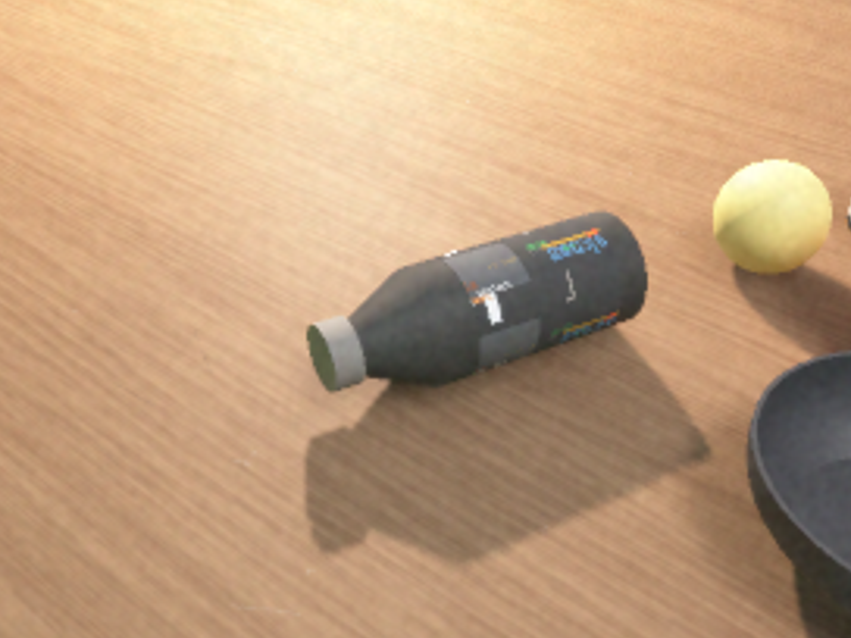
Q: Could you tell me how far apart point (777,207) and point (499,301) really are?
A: 163 millimetres
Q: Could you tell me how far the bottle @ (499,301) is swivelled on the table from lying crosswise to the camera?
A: 29°
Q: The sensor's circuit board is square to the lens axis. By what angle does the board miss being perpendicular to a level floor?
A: 37°
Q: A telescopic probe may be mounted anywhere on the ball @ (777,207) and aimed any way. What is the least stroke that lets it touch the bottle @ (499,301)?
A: 74 millimetres
